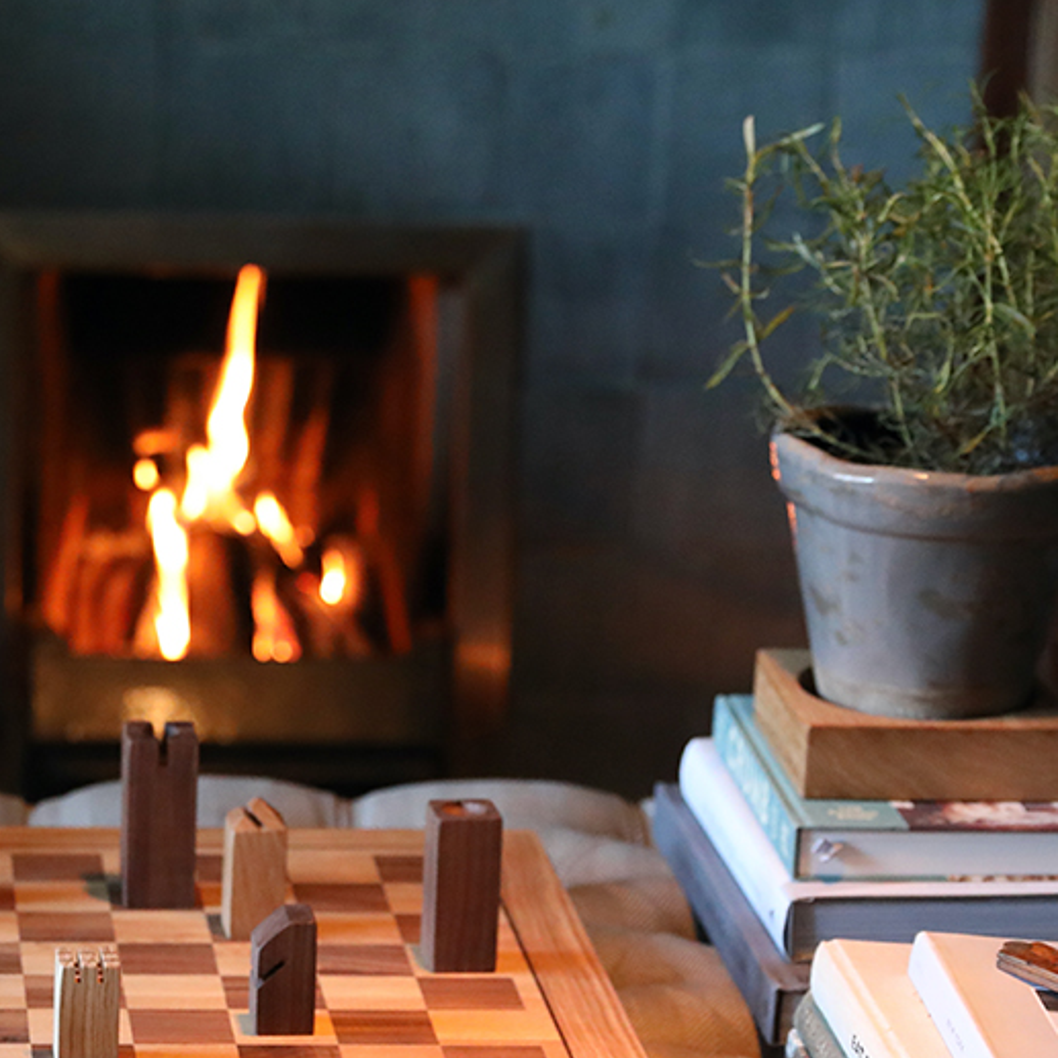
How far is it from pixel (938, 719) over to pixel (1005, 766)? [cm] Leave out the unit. 3.3
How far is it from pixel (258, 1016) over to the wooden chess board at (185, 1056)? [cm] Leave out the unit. 3.5
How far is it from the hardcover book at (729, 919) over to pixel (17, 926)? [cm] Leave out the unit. 30.3
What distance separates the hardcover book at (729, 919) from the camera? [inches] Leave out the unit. 57.1
